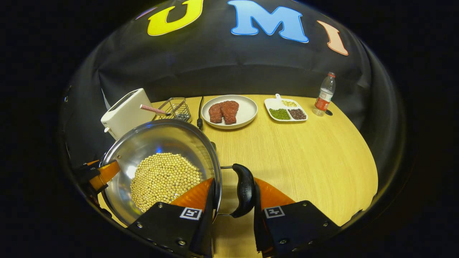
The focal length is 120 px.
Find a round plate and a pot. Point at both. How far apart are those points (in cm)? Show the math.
Round plate: at (246, 114), depth ≈ 40.2 cm
Pot: at (165, 135), depth ≈ 22.1 cm
Difference in the image plane ≈ 21.2 cm
Depth difference = 40.2 - 22.1 = 18.1 cm
Straight-line distance = sqrt(difference in the image plane^2 + depth difference^2) = sqrt(21.2^2 + 18.1^2) = 27.9 cm
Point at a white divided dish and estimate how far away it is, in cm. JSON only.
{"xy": [273, 103], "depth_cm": 43.4}
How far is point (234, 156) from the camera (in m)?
0.29
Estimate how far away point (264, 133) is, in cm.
33.8
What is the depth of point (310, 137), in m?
0.31
